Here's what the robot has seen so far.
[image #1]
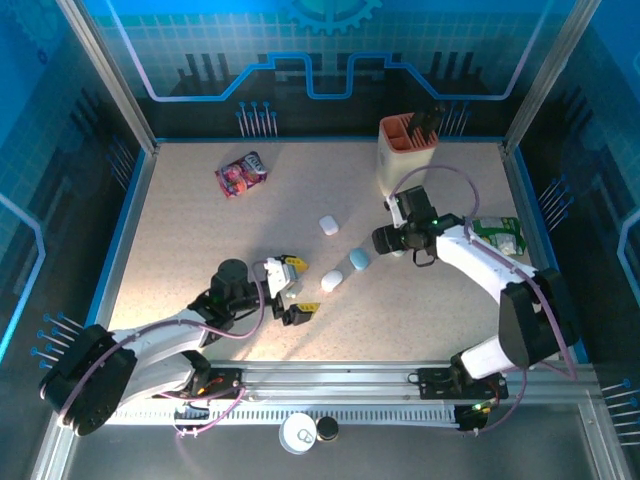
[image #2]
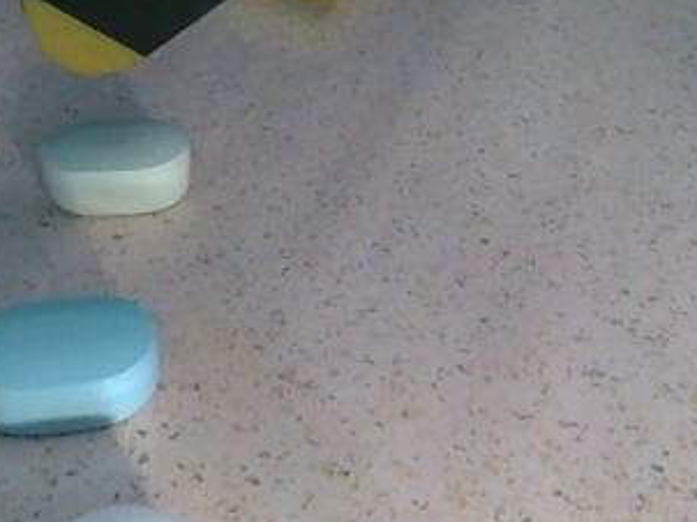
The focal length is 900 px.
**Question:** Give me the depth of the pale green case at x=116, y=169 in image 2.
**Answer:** about 0.344 m

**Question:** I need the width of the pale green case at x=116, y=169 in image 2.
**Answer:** about 0.039 m

